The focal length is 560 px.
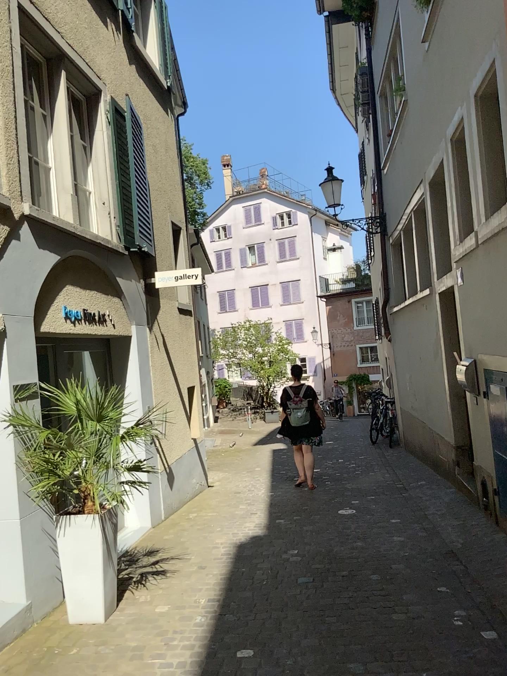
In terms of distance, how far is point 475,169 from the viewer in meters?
4.44

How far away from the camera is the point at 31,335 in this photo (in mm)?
3955

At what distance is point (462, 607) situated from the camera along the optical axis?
342 centimetres

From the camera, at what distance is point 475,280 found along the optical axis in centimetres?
466

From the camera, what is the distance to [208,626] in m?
3.42

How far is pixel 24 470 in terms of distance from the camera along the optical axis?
3.78m

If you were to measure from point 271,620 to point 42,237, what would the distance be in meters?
3.14

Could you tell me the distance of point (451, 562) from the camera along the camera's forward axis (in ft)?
13.7

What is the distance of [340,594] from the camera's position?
12.3ft

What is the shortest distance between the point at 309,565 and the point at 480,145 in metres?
3.48

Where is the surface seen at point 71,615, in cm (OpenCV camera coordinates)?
(-121, 184, 370)

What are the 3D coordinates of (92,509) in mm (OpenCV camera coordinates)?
(-1082, 1159, 3754)

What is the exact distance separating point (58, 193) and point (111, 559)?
2894 mm

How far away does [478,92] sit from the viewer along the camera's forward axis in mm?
4289

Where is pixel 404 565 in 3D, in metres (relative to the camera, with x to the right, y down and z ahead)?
(1.12, 1.71, 4.20)

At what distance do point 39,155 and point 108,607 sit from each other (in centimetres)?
333
